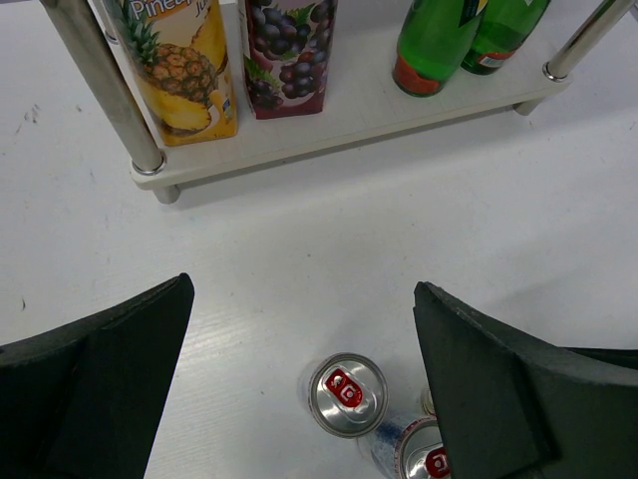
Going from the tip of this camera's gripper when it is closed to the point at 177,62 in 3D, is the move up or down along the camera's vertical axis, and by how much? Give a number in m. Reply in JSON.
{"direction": "up", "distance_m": 0.142}

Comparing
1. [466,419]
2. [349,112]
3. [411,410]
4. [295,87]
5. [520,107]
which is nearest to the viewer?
[466,419]

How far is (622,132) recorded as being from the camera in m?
0.516

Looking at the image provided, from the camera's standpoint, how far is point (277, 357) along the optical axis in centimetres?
37.5

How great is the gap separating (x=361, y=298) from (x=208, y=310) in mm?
153

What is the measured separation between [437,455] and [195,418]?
0.216 m

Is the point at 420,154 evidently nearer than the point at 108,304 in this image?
No

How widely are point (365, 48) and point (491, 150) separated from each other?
0.651ft

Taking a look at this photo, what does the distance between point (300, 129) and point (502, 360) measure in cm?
34.0

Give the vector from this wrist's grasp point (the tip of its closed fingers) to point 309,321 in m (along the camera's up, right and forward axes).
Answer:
(-0.062, -0.002, 0.240)

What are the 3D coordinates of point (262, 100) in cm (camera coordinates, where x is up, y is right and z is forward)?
(13.1, -5.0, 35.9)

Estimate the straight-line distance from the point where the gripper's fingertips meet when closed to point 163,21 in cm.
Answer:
19.8

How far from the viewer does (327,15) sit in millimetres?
287

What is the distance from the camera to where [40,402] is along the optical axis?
0.070 m

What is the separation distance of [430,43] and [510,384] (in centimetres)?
35.0

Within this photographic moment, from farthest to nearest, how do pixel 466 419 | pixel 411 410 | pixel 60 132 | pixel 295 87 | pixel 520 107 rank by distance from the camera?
pixel 520 107, pixel 60 132, pixel 411 410, pixel 295 87, pixel 466 419

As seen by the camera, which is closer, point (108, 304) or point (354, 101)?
point (108, 304)

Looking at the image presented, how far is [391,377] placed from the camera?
38.0 cm

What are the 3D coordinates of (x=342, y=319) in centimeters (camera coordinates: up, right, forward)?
(-7.8, 2.5, 39.3)

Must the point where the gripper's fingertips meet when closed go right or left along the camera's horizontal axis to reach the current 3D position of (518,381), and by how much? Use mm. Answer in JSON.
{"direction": "right", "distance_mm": 44}

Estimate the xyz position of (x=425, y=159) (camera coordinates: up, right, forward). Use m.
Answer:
(0.099, 0.129, 0.466)

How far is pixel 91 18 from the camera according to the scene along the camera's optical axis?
21.7 cm

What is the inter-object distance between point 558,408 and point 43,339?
10.2 centimetres

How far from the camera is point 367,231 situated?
0.428m

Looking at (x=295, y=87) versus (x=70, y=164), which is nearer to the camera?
(x=295, y=87)

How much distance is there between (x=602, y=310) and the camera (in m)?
0.427

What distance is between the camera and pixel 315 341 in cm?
38.3
